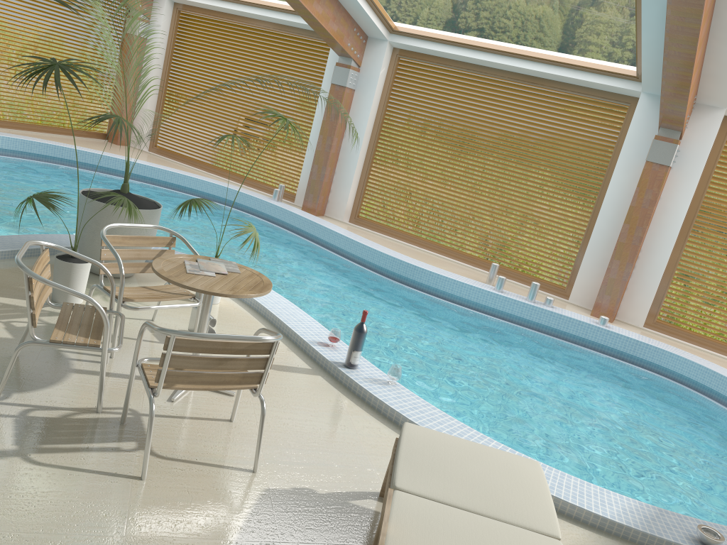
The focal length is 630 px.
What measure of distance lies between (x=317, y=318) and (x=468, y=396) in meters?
1.80

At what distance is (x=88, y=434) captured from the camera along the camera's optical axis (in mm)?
3092

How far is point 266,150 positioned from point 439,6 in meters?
7.80

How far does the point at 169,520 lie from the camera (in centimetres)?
266

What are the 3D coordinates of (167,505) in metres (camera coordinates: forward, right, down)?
(2.74, -0.85, 1.02)

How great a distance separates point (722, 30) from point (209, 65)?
30.5 feet

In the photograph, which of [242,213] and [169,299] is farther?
[242,213]

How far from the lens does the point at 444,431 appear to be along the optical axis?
3.95 meters

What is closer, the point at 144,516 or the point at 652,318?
the point at 144,516

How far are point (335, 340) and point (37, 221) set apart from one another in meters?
4.43

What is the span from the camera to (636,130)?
28.0ft

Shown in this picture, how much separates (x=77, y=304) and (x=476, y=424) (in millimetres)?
3051

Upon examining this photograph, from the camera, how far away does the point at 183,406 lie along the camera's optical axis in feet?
11.8

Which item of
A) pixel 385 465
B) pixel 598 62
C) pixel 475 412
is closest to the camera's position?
pixel 385 465

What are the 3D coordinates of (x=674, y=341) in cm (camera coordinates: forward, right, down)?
(851, 420, 94)

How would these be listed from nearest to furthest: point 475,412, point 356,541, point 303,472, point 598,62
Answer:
point 356,541, point 303,472, point 475,412, point 598,62

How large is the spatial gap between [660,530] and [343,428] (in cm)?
185

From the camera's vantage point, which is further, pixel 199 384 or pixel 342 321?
pixel 342 321

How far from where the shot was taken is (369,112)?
1043 centimetres

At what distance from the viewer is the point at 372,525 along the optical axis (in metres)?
2.98

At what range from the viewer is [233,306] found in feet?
17.7

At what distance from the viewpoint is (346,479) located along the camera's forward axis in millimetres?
3296

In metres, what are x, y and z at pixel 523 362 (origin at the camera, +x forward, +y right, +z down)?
(6.79, 1.73, 0.98)
